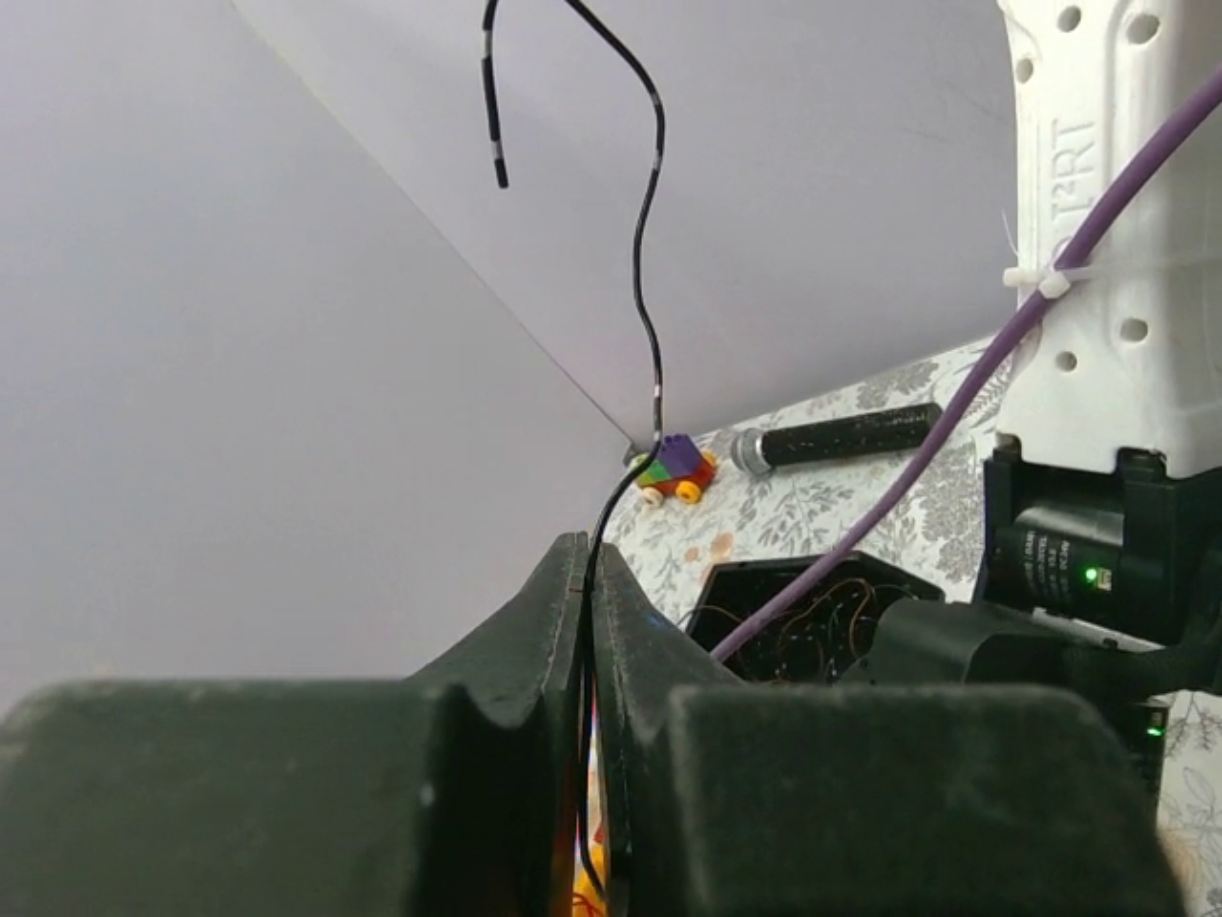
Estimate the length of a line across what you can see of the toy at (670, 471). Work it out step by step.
Real span ≈ 6.7 cm
Endpoints: (654, 460), (701, 493)
Span in the image = √((701 - 654)² + (493 - 460)²) = 57 px
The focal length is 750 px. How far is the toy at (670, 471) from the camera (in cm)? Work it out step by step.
Distance from the camera = focal length · real span / span in the image = 750 · 6.7 / 57 = 88.2 cm
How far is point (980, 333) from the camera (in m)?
0.79
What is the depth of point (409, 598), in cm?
81.3
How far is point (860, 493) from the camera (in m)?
0.70
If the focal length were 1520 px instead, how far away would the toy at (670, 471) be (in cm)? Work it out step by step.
Distance from the camera = focal length · real span / span in the image = 1520 · 6.7 / 57 = 178.7 cm
